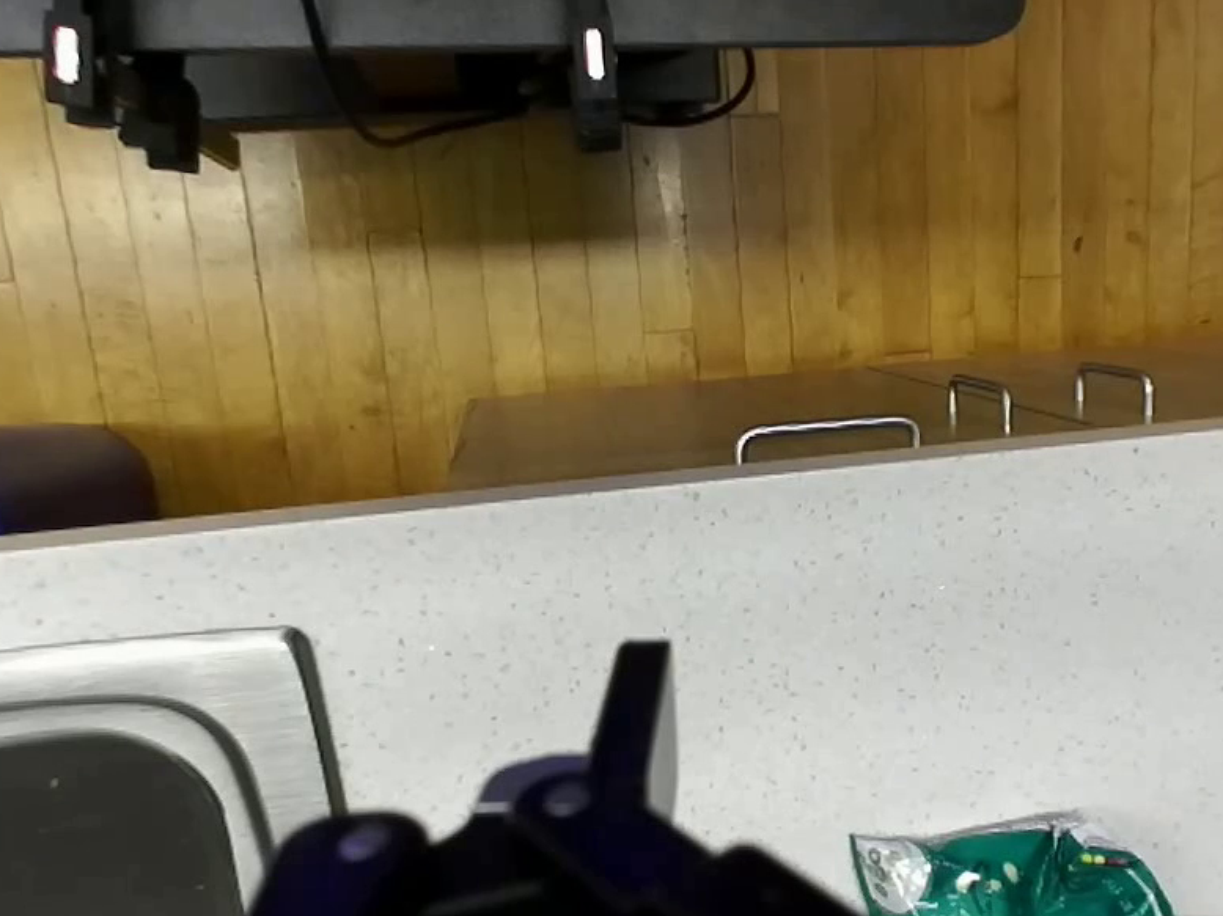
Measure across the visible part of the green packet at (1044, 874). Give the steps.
Physical size ≈ 13.7 cm
Edges: (860, 892), (1145, 865)
Apparent size = sqrt((1145 - 860)^2 + (892 - 865)^2) = 286 px
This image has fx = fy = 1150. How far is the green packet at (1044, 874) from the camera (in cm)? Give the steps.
Depth = focal length * physical size / apparent size = 1150 * 13.7 / 286 = 55.1 cm
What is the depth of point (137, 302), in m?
1.22
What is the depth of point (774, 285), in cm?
135.9
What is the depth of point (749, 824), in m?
0.54
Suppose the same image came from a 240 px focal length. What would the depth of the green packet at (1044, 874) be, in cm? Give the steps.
Depth = focal length * physical size / apparent size = 240 * 13.7 / 286 = 11.5 cm
